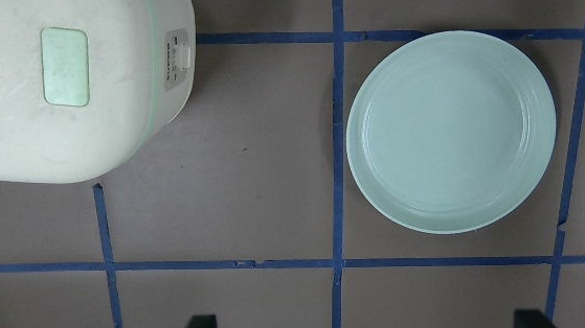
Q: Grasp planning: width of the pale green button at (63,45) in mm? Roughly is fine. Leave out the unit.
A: 26
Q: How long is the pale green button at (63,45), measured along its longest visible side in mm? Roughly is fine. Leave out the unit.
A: 44
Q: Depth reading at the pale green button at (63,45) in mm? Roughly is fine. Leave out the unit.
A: 277
